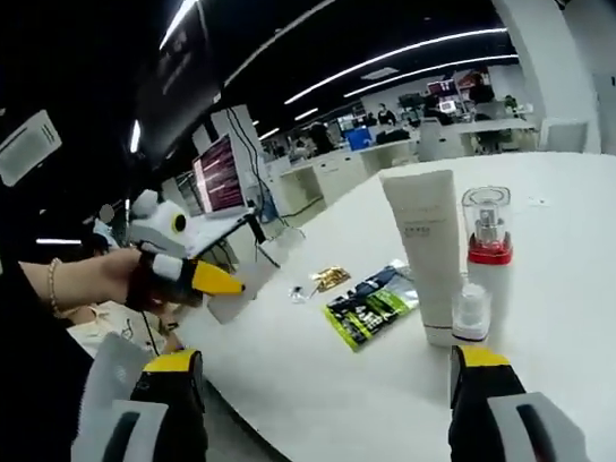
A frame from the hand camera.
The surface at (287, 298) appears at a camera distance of 0.451 m.
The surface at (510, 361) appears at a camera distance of 0.147 m.
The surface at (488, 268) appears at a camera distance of 0.140 m.
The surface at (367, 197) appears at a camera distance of 0.845 m.
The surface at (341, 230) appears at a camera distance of 0.658 m.
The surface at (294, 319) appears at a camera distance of 0.378 m.
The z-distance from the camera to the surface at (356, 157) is 2.687 m.
